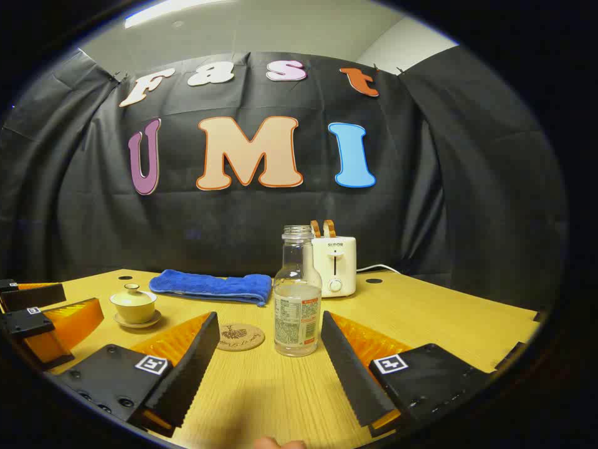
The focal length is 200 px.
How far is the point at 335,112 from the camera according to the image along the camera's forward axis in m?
0.756

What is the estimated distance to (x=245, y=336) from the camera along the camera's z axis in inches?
12.11

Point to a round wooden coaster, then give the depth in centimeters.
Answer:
[240, 337], 30.2 centimeters

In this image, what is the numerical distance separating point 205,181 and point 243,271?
1.371 feet

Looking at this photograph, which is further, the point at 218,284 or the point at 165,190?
the point at 165,190

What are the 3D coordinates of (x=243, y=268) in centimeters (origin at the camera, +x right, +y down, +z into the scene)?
(-20.8, 19.1, 72.0)

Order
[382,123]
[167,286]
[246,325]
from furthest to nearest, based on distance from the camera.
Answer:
[382,123]
[167,286]
[246,325]

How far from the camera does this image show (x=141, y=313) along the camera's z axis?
243 millimetres

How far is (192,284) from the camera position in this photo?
1.529 ft

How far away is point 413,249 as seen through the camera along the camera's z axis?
2.594 ft

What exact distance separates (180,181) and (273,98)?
0.572m

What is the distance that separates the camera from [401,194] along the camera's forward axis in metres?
0.791

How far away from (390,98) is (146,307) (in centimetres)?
136.9

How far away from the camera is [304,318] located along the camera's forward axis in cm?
23.5

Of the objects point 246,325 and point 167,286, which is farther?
point 167,286

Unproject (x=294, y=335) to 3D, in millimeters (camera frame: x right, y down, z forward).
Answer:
(-1, 173, 235)

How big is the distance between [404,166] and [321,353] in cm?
87.5

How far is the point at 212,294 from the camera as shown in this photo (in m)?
0.456
